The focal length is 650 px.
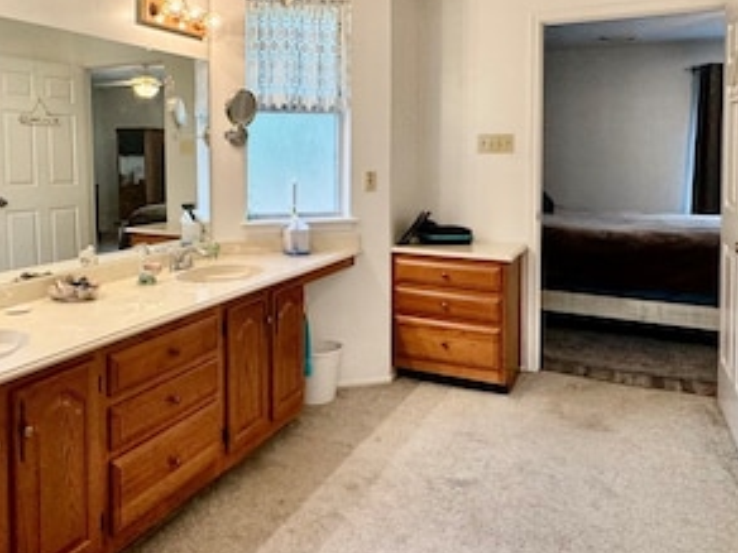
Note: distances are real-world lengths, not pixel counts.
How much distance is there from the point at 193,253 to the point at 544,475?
70.8 inches

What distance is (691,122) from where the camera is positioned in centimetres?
685

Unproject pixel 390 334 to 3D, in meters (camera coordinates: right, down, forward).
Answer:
(0.08, 0.30, 3.97)

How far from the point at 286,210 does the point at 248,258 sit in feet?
1.61

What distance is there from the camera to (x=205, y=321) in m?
2.44

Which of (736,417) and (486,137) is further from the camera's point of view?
(486,137)

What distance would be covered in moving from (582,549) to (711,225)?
136 inches

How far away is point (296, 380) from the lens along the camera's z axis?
10.6 ft

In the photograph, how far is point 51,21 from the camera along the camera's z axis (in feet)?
7.31

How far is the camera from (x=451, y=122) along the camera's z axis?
4.25m

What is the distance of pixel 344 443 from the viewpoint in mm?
3221

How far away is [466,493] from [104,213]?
1852 millimetres

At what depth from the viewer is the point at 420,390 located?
3.93 m

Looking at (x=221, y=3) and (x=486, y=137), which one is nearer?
(x=221, y=3)

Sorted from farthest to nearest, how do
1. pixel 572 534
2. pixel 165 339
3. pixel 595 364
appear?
pixel 595 364, pixel 572 534, pixel 165 339

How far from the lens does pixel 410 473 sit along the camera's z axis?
2972 mm

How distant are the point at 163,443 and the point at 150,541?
362 millimetres

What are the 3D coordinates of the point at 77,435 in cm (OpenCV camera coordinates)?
(-85, 45, 187)

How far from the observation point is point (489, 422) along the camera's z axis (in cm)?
354

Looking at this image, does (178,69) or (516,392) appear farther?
(516,392)

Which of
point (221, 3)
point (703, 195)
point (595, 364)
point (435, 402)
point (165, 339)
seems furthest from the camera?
point (703, 195)

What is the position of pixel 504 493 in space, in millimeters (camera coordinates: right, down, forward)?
(486, 812, 2867)

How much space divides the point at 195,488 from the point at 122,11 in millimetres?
1967
